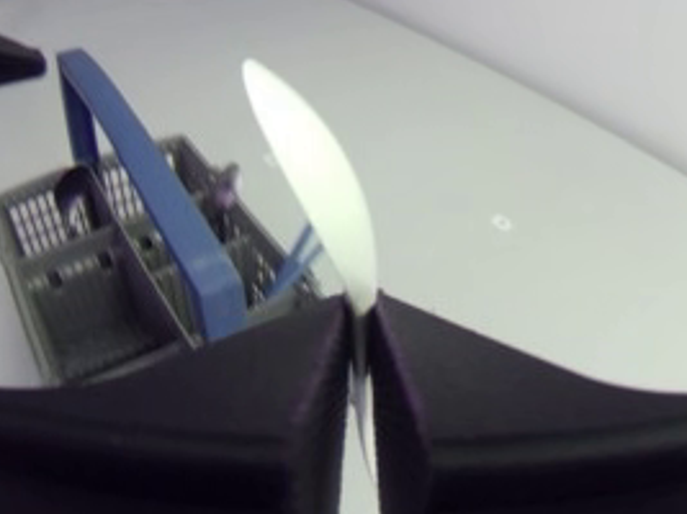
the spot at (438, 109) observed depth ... 682 mm.
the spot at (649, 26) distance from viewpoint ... 589 mm.
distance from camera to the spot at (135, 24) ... 791 mm.
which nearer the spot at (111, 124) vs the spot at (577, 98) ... The spot at (111, 124).
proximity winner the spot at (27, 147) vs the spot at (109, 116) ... The spot at (109, 116).
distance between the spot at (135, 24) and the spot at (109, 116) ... 654 mm.
